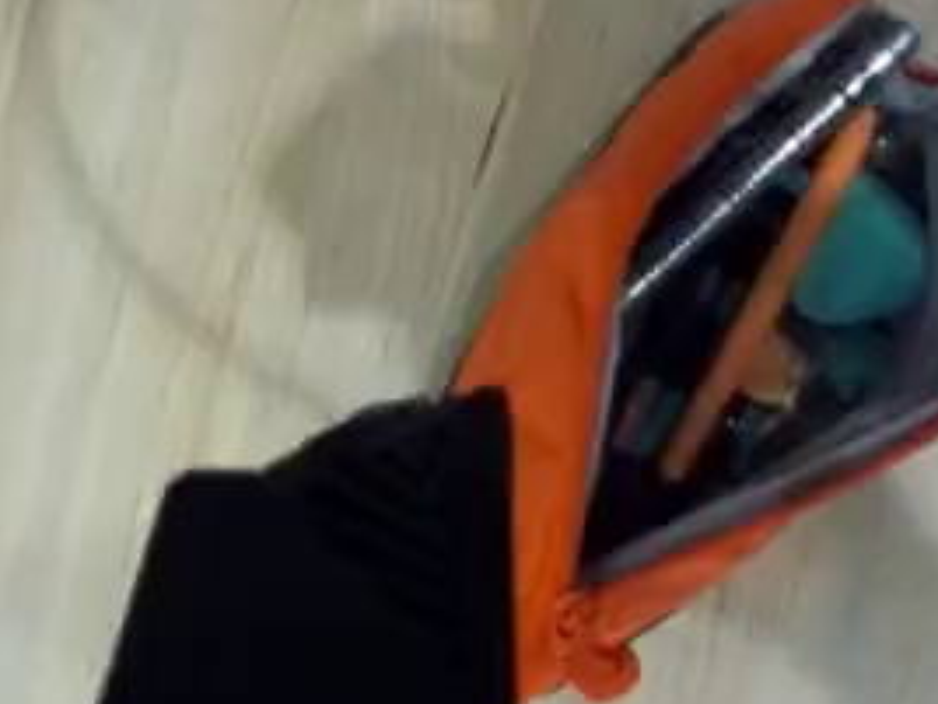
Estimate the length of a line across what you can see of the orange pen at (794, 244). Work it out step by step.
True span ≈ 11.2 cm
Edge pixels: (669, 477), (869, 107)
Span in pixels = √((869 - 669)² + (477 - 107)²) = 421 px
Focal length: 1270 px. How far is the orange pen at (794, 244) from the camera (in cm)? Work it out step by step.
Depth = focal length × true span / span in pixels = 1270 × 11.2 / 421 = 33.8 cm
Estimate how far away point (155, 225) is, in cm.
38.1
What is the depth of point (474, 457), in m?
0.148
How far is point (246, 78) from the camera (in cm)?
37.3
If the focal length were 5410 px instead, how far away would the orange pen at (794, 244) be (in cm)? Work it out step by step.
Depth = focal length × true span / span in pixels = 5410 × 11.2 / 421 = 143.9 cm
